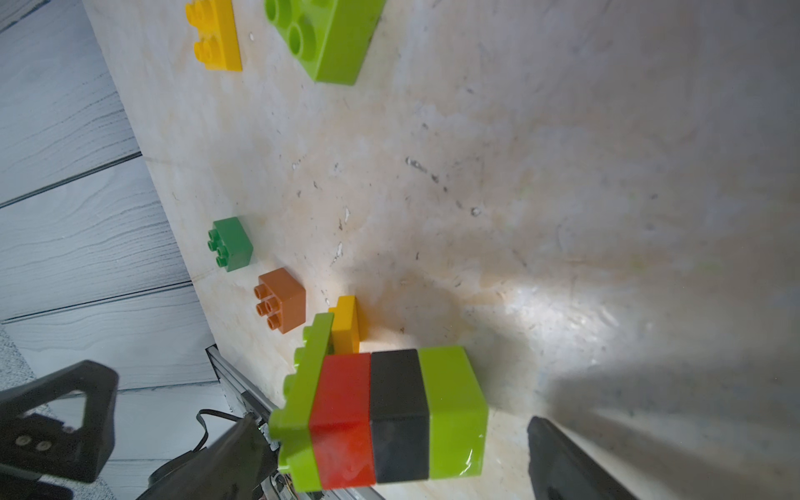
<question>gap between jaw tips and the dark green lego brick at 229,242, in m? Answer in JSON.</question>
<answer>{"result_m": 0.205}</answer>
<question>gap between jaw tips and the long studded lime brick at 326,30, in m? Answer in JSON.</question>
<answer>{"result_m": 0.120}</answer>
